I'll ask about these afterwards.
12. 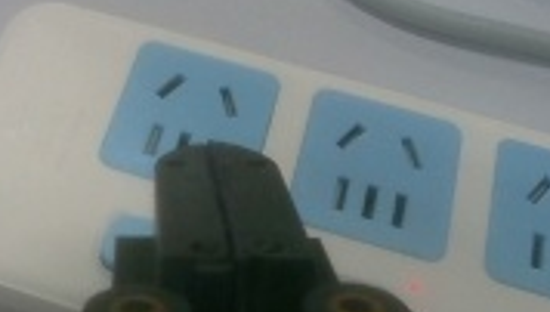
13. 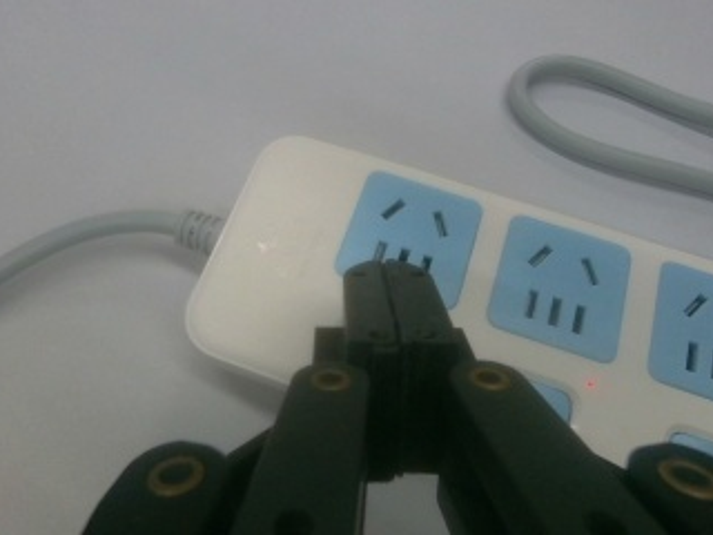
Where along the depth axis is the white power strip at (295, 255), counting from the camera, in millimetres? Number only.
132

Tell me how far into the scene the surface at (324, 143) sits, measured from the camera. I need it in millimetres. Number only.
145

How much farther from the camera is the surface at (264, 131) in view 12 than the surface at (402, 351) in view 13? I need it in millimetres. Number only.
74

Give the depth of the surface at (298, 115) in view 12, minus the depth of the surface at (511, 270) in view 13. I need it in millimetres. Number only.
24

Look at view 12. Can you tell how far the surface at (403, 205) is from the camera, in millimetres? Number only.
150

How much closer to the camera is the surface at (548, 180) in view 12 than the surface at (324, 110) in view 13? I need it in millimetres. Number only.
24

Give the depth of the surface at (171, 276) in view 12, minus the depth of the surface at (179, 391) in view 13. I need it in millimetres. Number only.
-66

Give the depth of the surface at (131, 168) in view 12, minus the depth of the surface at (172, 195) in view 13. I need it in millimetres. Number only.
-26

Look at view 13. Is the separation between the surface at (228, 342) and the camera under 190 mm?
yep

